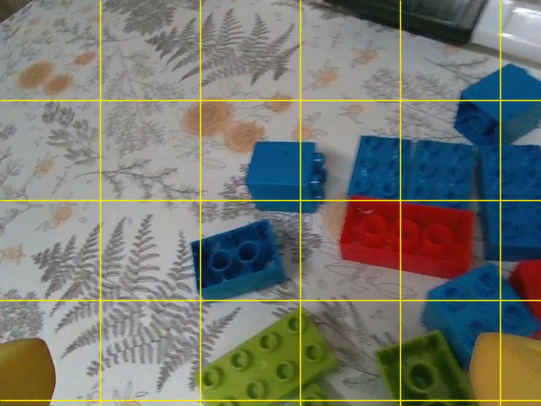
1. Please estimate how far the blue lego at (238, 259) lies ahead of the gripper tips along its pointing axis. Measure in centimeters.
12.7 cm
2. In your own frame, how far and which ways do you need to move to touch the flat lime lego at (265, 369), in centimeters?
0.3 cm right; 8.7 cm down; 7.7 cm forward
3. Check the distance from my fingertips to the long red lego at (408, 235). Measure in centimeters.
15.2 cm
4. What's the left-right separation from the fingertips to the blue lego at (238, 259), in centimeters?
1.1 cm left
